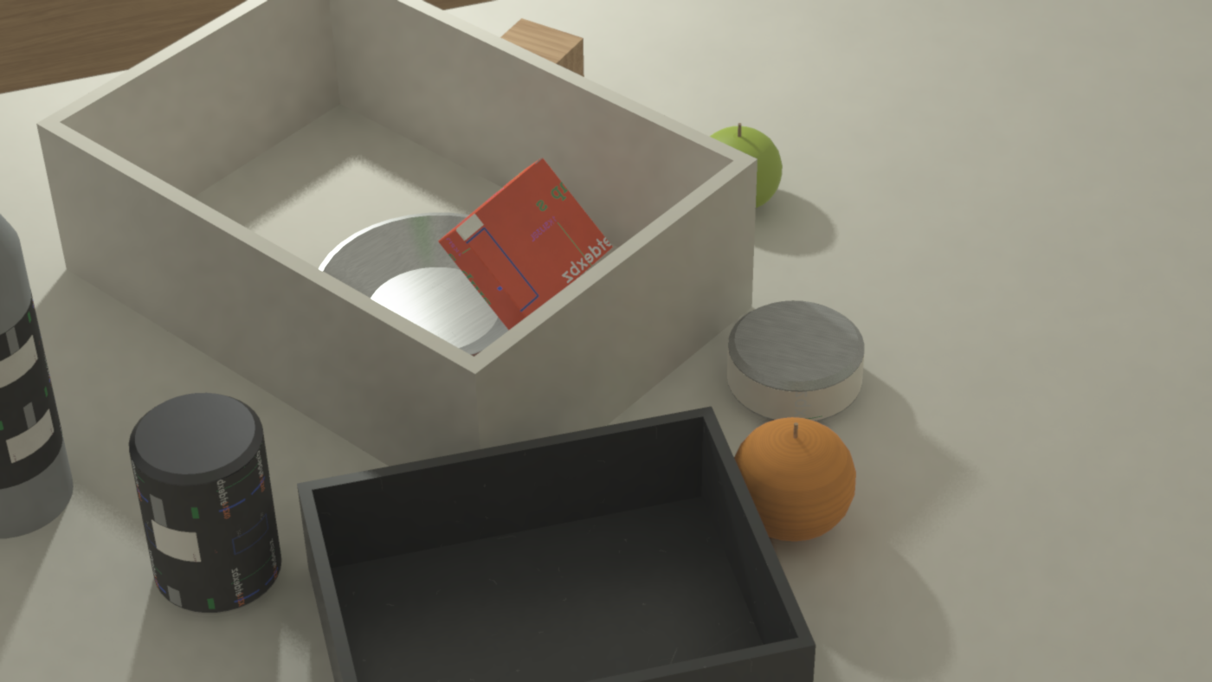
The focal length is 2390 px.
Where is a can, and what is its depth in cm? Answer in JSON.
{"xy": [206, 501], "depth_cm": 130.5}
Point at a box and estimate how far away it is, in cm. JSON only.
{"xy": [525, 243], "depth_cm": 150.2}
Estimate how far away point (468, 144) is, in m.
1.663
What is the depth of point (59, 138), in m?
1.516
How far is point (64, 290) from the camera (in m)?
1.588
